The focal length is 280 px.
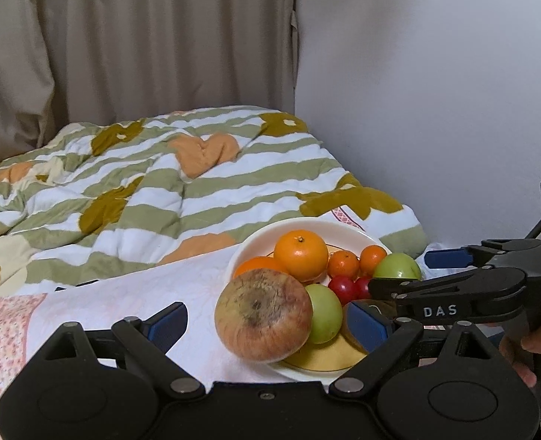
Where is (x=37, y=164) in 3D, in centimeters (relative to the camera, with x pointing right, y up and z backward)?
(-85.4, 22.6, -74.4)

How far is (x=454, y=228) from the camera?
66.2 centimetres

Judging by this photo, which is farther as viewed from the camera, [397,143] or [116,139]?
[116,139]

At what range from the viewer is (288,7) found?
98.7cm

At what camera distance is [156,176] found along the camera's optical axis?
2.230 ft

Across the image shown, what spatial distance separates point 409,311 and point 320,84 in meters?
1.109

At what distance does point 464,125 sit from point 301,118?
2.742 feet

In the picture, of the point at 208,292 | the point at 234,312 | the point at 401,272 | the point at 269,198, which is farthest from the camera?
the point at 269,198

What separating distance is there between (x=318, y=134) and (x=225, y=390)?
4.019 feet

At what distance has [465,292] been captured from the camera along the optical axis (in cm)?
12.5

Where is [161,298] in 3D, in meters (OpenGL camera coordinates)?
(-0.120, -0.085, -0.280)

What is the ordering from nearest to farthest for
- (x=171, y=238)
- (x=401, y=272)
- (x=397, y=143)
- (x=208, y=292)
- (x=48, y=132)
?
(x=401, y=272) < (x=208, y=292) < (x=171, y=238) < (x=397, y=143) < (x=48, y=132)

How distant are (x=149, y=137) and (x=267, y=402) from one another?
1.025 m

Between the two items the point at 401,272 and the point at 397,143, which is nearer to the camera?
the point at 401,272

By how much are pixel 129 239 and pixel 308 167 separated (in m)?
0.526

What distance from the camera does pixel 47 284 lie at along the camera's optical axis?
1.471 ft

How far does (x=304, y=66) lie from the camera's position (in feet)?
3.681

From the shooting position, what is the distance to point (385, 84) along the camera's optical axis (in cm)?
75.4

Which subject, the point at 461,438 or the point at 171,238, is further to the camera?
the point at 171,238

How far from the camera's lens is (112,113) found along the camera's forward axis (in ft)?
3.651

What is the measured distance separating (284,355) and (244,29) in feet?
4.418

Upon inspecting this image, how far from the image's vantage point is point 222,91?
127.8cm

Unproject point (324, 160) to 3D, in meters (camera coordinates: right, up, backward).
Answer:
(0.165, 0.185, -0.833)
